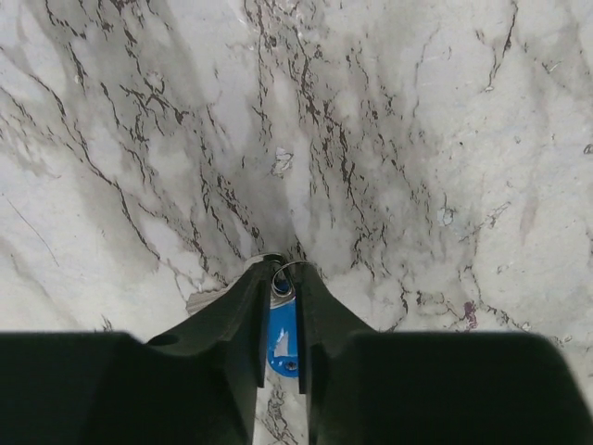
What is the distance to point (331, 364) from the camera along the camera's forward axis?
0.139ft

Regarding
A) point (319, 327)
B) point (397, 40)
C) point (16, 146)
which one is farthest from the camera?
point (16, 146)

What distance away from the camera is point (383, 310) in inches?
6.42

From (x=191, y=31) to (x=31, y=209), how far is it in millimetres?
104

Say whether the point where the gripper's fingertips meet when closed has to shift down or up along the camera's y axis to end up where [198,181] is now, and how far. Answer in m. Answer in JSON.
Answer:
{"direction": "up", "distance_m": 0.037}

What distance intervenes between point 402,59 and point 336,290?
95mm

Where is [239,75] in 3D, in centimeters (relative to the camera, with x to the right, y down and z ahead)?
(-2.2, -5.5, 13.2)

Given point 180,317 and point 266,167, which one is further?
point 180,317

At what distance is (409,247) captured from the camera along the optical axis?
0.152m

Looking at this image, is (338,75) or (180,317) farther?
(180,317)

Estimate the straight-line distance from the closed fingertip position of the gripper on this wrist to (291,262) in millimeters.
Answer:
8

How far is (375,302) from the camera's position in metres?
0.162

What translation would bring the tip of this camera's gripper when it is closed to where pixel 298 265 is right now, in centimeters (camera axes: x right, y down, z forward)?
(0.6, -0.2, 0.7)

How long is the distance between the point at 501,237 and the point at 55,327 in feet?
0.695

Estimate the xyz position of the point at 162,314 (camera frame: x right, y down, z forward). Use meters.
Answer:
(-0.065, 0.042, 0.172)

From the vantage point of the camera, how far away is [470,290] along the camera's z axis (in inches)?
6.19

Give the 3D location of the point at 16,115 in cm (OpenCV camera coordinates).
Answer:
(-11.2, -4.4, 14.3)

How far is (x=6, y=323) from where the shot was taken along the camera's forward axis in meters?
0.179

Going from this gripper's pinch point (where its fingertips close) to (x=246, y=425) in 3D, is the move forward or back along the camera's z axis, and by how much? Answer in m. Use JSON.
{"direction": "back", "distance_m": 0.050}

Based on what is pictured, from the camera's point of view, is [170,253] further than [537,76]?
Yes

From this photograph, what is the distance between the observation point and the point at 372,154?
5.48 inches

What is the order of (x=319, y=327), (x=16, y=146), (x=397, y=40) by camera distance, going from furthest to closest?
(x=16, y=146)
(x=397, y=40)
(x=319, y=327)

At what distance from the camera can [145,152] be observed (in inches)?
5.69

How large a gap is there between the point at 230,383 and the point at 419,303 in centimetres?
10.9

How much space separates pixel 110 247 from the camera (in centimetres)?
16.1

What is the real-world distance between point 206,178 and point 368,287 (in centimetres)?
8.3

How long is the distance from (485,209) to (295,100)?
8.7 centimetres
